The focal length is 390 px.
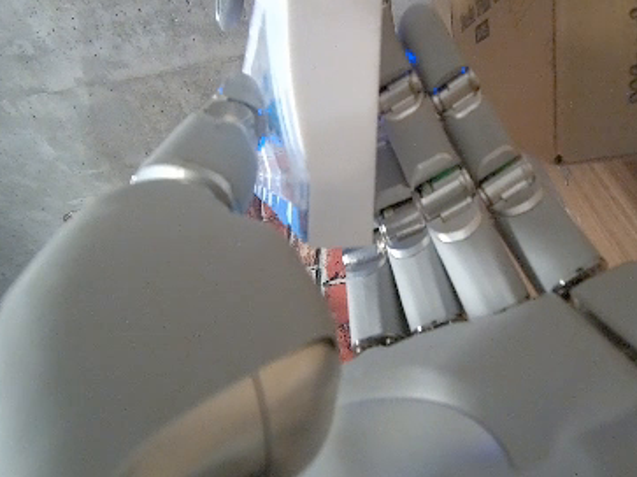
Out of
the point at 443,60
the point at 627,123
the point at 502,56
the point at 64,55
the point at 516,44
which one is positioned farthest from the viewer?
the point at 64,55

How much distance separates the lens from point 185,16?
84.6cm

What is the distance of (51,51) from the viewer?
92.6 centimetres

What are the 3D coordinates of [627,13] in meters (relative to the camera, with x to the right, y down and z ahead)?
(0.105, -0.071, 0.115)

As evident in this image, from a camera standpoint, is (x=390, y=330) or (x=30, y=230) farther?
(x=30, y=230)

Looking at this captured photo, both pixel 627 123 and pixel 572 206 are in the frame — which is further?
pixel 572 206

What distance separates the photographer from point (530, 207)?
0.289 ft

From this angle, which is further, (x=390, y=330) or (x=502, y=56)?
(x=502, y=56)

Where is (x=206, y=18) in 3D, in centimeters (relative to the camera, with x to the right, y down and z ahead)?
(-22.0, -41.6, 84.4)

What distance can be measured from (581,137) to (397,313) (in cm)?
9.5

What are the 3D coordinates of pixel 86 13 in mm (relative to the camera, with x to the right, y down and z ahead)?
(-449, -416, 865)

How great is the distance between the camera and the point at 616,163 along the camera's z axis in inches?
7.81

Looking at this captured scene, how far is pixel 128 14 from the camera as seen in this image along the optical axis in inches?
33.77

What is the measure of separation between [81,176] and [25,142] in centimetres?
12.7

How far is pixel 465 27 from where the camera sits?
0.255 metres

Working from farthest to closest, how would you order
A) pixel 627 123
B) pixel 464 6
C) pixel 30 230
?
pixel 30 230 → pixel 464 6 → pixel 627 123

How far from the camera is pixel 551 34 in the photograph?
12.5 cm

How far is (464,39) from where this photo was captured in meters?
0.263

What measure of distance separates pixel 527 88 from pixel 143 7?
0.891m

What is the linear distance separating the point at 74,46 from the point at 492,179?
41.16 inches

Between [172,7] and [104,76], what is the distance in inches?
9.10

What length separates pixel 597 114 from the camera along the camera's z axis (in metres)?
0.126

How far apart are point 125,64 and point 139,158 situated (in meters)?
0.234
